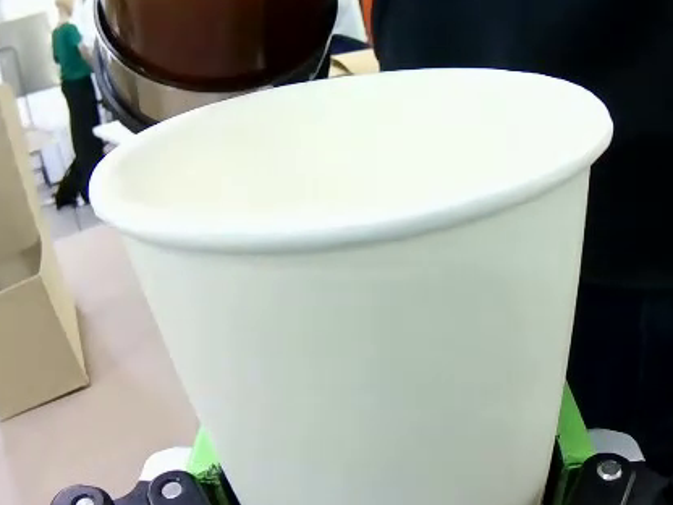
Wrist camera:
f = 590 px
How far off is the spot at 421,488 from whoever took this picture in cm? Answer: 8.5 cm
Tell me the distance between the camera and the spot at 408,339. Give it in cm. Answer: 7.0 cm
In this image, which is closer: the spot at 65,468 or the spot at 39,376? Answer: The spot at 65,468
How far back from the lens is the spot at 408,335 in cm? Answer: 7.0 cm
Depth reading at the spot at 309,387 in cm? Answer: 7.5 cm
What distance is the spot at 104,478 from the camera at in cm? Answer: 31.3 cm
Length of the straight line joining the spot at 421,488 and the spot at 408,339 in cm? Answer: 3.0 cm
